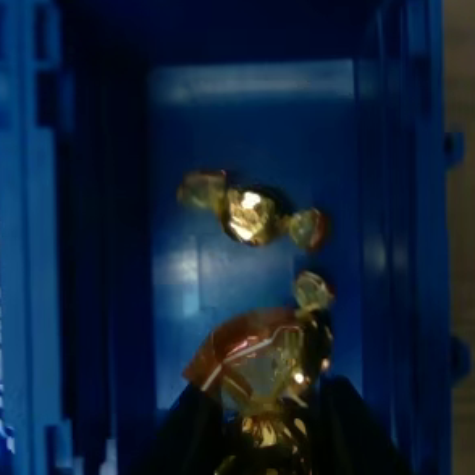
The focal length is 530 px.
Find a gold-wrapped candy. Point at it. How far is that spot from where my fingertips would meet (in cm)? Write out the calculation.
Where the fingertips would meet: pixel (281, 377), depth: about 9.9 cm
Gold-wrapped candy: pixel (248, 209), depth: about 19.9 cm
Ahead = object depth - fingertip depth = 19.9 - 9.9 = 10.0 cm
Right of the fingertips: about -1.2 cm
Down from the fingertips: about -3.3 cm
Distance = sqrt(ahead^2 + right^2 + down^2) = sqrt(10.0^2 + (-1.2)^2 + (-3.3)^2) = 10.6 cm
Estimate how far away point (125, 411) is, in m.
0.17
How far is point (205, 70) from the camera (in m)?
0.21
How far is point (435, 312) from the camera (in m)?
0.13
